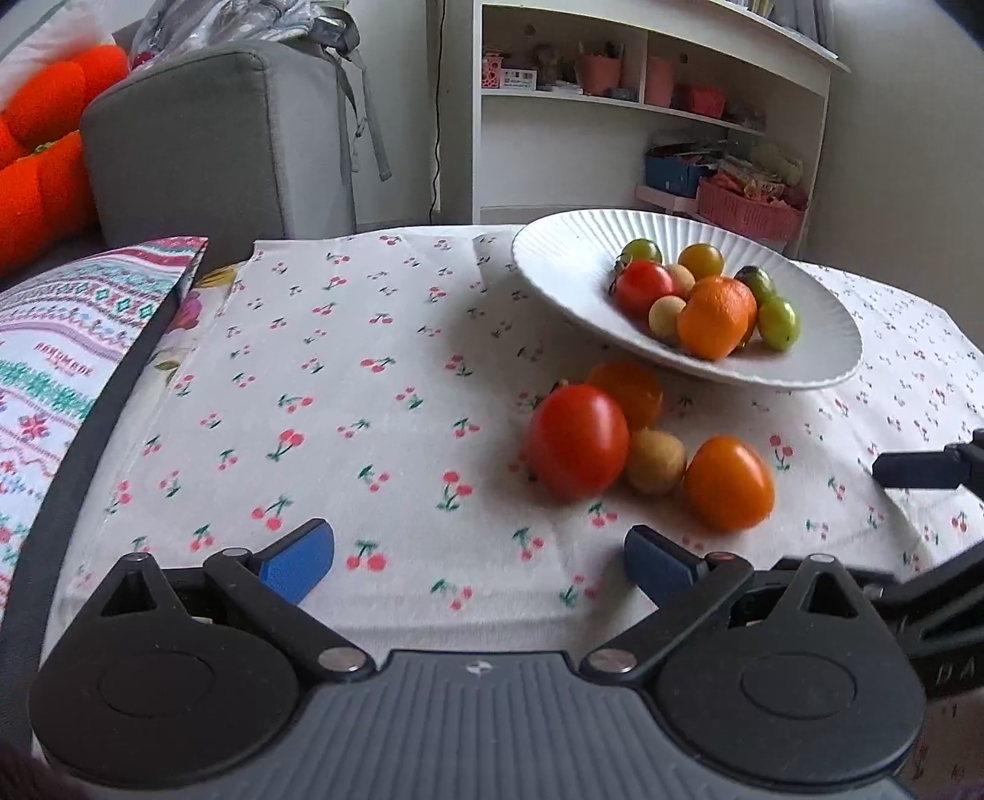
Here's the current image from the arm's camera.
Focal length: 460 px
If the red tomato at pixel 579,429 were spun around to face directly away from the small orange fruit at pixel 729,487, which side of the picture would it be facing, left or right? left
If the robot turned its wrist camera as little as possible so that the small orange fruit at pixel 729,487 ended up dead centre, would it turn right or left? right
